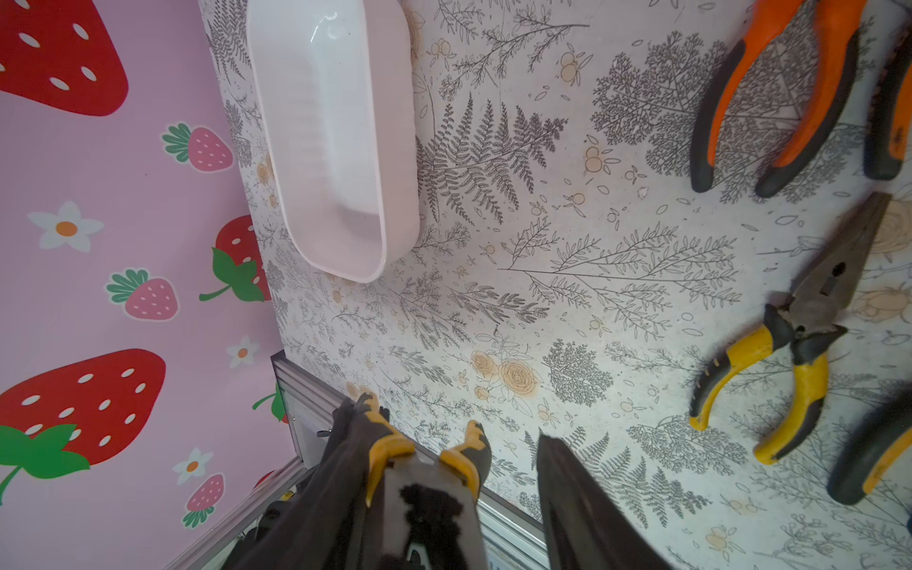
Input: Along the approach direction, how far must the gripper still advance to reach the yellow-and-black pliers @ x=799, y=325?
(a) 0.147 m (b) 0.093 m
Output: b
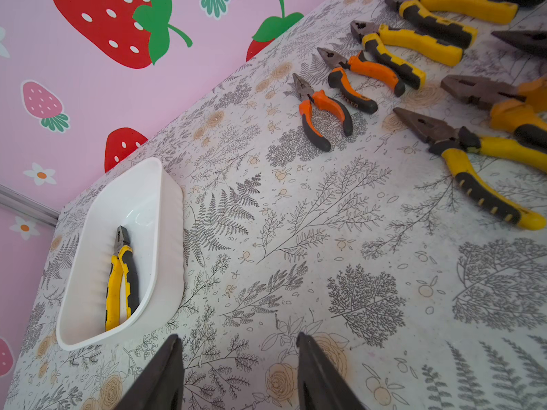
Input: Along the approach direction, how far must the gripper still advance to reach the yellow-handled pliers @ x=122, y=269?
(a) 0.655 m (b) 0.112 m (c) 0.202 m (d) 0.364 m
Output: c
